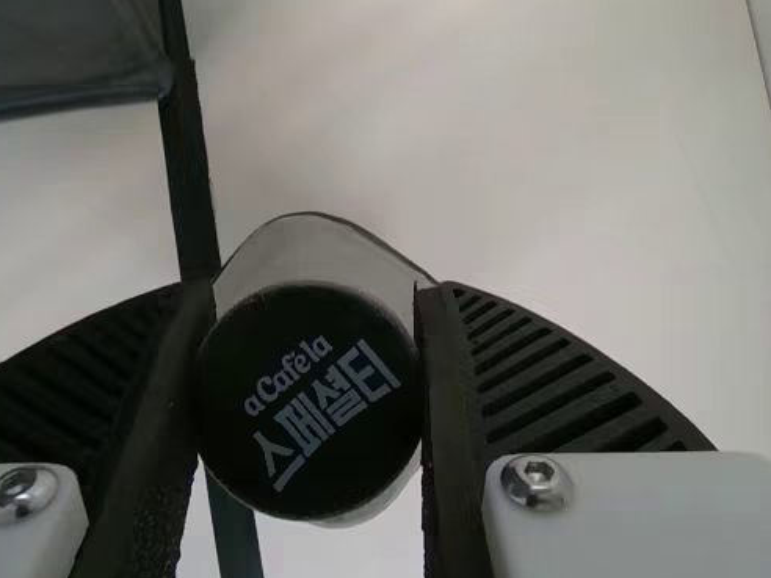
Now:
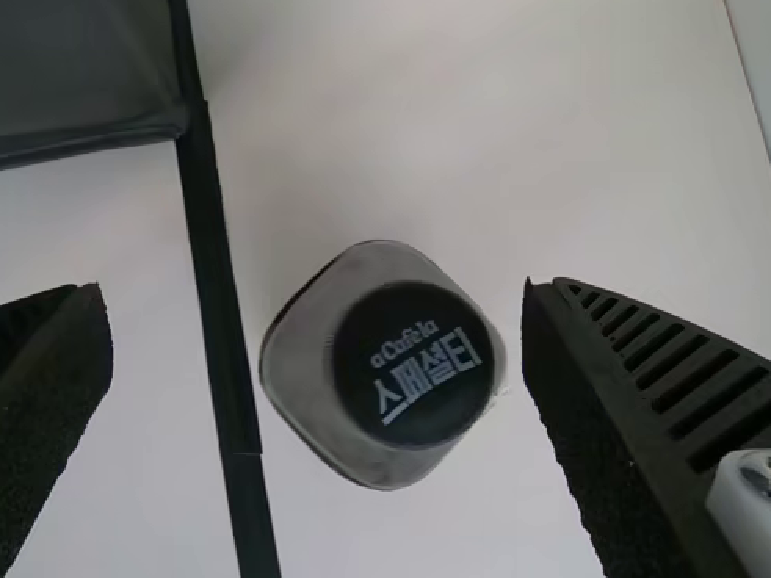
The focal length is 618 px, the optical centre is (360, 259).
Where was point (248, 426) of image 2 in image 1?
hidden
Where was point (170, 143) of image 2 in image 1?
[153, 104]
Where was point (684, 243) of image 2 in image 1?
[691, 232]
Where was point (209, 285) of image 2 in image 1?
[192, 261]
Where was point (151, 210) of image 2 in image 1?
[131, 178]
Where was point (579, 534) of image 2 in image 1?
hidden
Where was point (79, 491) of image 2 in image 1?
hidden
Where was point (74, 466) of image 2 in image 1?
hidden
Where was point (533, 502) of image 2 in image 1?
hidden
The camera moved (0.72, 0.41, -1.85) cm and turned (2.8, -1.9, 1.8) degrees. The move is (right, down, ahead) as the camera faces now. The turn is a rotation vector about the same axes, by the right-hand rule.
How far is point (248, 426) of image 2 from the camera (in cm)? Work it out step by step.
Same point in image 1: hidden, so can't triangulate
Depth by eye: about 29.3 cm
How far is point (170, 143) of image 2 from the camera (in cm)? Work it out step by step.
Same point in image 1: (153, 104)
Lens distortion: small
Without the rotation = (153, 104) rotated by (-2.8, 1.9, -1.8) degrees = (173, 143)
Parallax in x = 173 - 170 = 3 px, too small to triangulate
Depth by eye: about 31.0 cm
